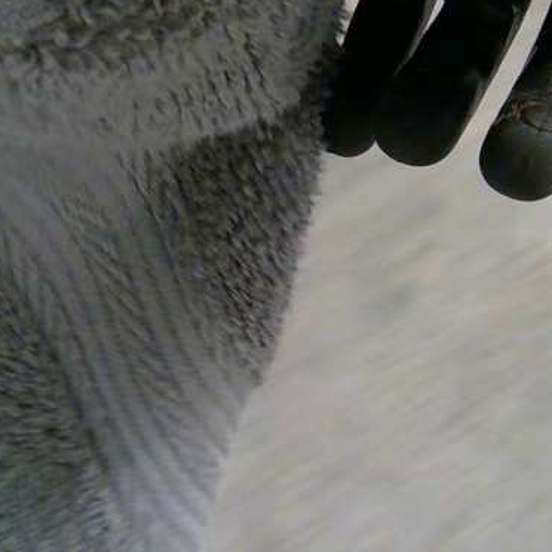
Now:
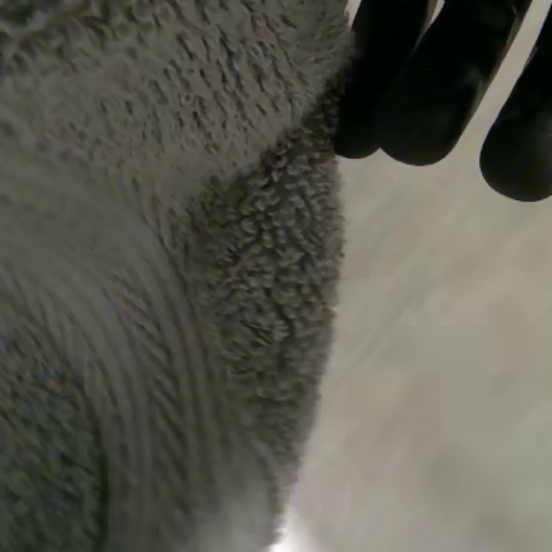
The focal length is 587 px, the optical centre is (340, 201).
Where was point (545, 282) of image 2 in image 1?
[372, 387]
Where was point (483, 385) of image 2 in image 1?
[301, 477]
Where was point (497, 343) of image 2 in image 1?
[321, 439]
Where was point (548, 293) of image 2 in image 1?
[373, 397]
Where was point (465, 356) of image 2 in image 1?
[289, 448]
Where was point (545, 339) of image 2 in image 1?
[364, 440]
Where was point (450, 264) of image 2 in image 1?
[289, 357]
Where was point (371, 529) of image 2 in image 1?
out of view
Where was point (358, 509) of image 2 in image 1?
out of view
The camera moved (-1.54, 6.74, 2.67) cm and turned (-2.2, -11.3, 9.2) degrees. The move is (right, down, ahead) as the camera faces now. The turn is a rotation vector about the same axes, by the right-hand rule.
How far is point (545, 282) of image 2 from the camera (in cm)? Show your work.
Match in image 1: (372, 387)
Lens distortion: small
Corrected for the turn = (372, 387) rotated by (2.2, 11.3, -9.2) degrees = (518, 352)
Disparity in y = 352 - 282 = 70 px
Pixels from centre = 352 - 201 = 151 px
Depth = (focal length * move down - pixels from centre * move ahead) / disparity = (587 * 6.74 - 151 * 2.67) / 70 = (3956.38 - 403.17) / 70 = 3553.21 / 70 = 50.8 cm
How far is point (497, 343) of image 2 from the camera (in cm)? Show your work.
Match in image 1: (321, 439)
Lens distortion: small
Corrected for the turn = (321, 439) rotated by (2.2, 11.3, -9.2) degrees = (474, 408)
Disparity in y = 408 - 343 = 65 px
Pixels from centre = 408 - 201 = 207 px
Depth = (focal length * move down - pixels from centre * move ahead) / disparity = (587 * 6.74 - 207 * 2.67) / 65 = (3956.38 - 552.69) / 65 = 3403.69 / 65 = 52.4 cm
